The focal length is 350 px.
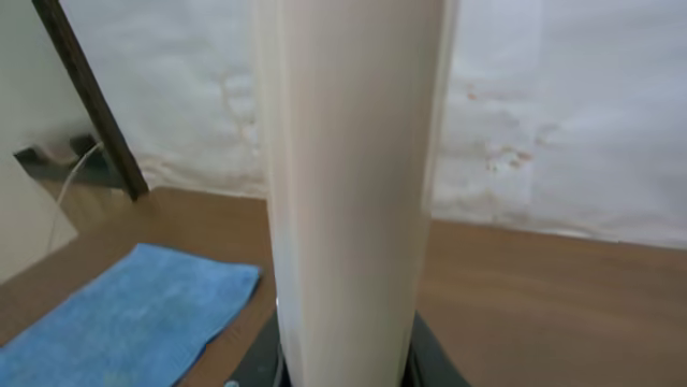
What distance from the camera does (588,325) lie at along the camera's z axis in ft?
1.106

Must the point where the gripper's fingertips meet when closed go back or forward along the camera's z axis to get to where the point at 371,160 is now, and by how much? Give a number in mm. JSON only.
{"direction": "back", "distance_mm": 41}

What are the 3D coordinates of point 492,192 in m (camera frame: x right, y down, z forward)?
(0.200, -0.004, 0.465)

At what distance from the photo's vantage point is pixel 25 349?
465 mm

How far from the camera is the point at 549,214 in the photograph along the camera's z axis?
1.459 ft

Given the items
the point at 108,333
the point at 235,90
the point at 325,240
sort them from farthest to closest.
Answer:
the point at 235,90 → the point at 108,333 → the point at 325,240

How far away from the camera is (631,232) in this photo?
410 millimetres

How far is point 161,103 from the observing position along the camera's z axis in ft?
2.284

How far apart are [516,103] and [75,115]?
1.695 m

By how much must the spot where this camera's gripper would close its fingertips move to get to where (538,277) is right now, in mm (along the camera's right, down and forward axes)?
(224, 58, 299)

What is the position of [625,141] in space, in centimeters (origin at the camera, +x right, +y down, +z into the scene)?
(30.0, -5.8, 36.8)

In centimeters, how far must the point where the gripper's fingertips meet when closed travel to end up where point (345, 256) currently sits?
4.2

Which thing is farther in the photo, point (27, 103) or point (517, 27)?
point (27, 103)

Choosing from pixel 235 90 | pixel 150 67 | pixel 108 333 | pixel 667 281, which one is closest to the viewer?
pixel 667 281

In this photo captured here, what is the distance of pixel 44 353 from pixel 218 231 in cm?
27.8

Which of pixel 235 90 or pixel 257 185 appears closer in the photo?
pixel 235 90

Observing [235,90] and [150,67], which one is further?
[150,67]

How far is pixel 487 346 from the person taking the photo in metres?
0.341

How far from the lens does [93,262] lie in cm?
62.2

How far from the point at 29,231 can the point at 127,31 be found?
1.210 m

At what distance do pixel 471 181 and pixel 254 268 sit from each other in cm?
32.0

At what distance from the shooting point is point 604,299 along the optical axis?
0.356 metres

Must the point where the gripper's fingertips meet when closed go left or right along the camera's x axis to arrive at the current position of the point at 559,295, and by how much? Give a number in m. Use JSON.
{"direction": "right", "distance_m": 0.233}

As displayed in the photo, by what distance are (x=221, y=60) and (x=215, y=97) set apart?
0.072 metres

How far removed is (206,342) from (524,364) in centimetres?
34.1

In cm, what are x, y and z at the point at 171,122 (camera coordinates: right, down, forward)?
(-34.5, -15.0, 70.9)

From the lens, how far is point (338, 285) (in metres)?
0.065
